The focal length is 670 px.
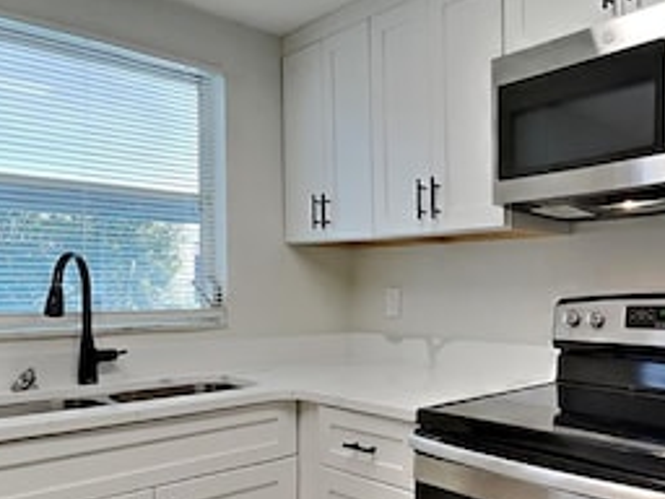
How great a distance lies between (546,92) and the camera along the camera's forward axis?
1.68m

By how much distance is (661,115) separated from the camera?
1.37 metres

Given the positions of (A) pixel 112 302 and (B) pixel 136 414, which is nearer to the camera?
(B) pixel 136 414

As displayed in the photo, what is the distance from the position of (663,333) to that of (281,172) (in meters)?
1.82

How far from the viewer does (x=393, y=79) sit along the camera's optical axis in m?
2.35

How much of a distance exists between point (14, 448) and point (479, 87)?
1494mm

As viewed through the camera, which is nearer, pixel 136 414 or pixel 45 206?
pixel 136 414

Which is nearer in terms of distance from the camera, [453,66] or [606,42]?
[606,42]

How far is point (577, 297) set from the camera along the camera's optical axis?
6.37ft

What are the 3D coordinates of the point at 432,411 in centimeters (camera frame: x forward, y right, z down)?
(156, 24, 39)

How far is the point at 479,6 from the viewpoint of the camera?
6.56 ft

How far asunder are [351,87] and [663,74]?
1373mm

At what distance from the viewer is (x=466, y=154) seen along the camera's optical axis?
6.64ft

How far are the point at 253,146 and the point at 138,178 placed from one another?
1.45 ft

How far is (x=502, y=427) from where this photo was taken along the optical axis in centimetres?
135

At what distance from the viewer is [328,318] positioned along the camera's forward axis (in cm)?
301

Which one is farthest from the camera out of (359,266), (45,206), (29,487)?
(359,266)

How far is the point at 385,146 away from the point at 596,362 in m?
1.05

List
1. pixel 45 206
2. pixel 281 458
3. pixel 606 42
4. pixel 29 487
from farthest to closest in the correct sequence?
1. pixel 45 206
2. pixel 281 458
3. pixel 29 487
4. pixel 606 42

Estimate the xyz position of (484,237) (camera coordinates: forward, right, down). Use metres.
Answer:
(2.29, 0.53, -0.04)

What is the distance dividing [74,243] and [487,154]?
4.77 feet

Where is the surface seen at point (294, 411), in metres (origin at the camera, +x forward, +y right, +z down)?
(2.18, -0.10, 0.51)

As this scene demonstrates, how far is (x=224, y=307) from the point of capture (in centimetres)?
282
